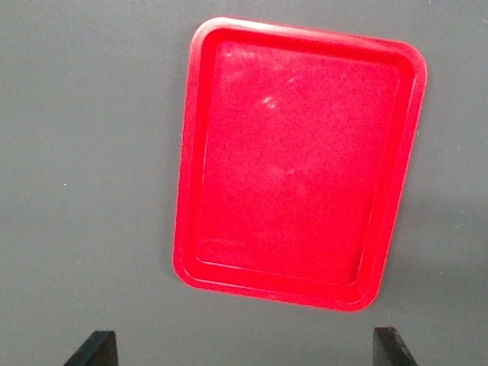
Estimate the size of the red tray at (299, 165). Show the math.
Actual span: about 33.2 cm
Edges: (273, 300), (313, 29)
Span in pixels = sqrt((313 - 273)^2 + (300 - 29)^2) = 274 px
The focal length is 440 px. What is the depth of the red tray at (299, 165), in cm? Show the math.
Depth = focal length * actual span / span in pixels = 440 * 33.2 / 274 = 53.3 cm
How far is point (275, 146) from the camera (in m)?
0.538
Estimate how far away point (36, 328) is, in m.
0.633
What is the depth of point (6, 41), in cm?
52.4
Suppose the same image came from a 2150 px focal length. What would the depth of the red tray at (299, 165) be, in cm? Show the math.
Depth = focal length * actual span / span in pixels = 2150 * 33.2 / 274 = 260.5 cm
